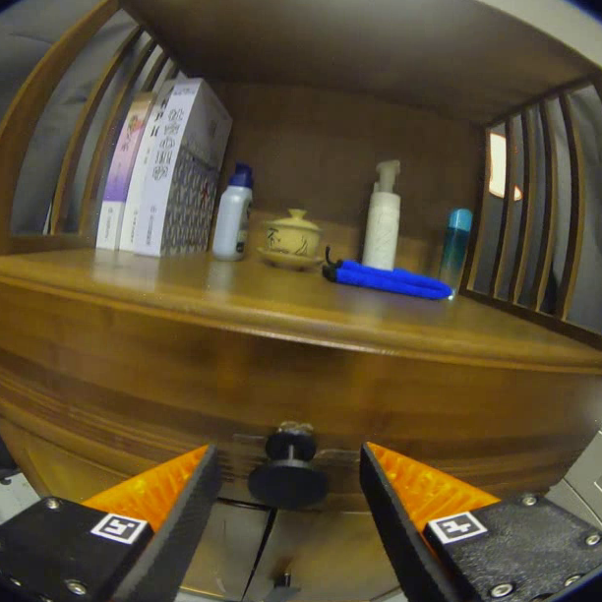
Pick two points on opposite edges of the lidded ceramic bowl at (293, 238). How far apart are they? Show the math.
Real size ≈ 6.9 cm
Edges: (265, 234), (320, 242)
Size in the image = √((320 − 265)² + (242 − 234)²) = 56 px
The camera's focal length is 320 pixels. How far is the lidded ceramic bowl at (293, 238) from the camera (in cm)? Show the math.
Depth = focal length × real size / size in the image = 320 × 6.9 / 56 = 39.4 cm
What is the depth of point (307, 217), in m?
0.483
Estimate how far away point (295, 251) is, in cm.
38.0
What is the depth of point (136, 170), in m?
0.305
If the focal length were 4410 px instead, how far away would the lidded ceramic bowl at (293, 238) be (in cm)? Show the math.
Depth = focal length × real size / size in the image = 4410 × 6.9 / 56 = 543.4 cm
